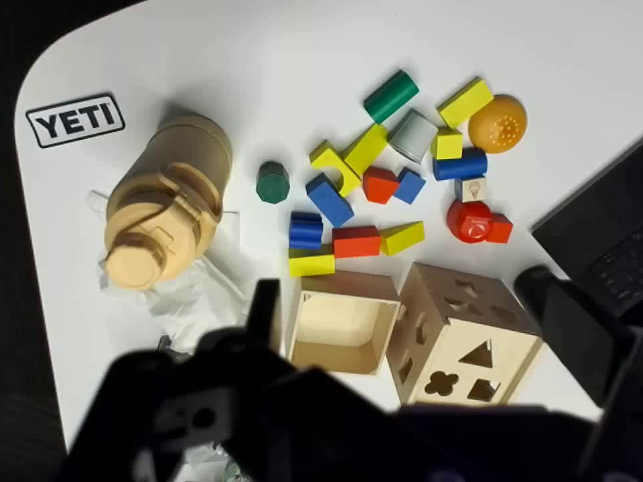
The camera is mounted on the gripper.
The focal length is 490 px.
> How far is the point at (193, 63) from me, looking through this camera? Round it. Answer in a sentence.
The camera is 55 cm from the point at (193, 63).
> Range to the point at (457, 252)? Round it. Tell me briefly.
Around 69 cm.
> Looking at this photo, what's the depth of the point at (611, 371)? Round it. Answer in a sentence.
It's about 13 cm away.
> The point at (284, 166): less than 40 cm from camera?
no
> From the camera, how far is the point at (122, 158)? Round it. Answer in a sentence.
It's about 60 cm away.
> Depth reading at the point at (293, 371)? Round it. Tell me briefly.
10 cm or so.
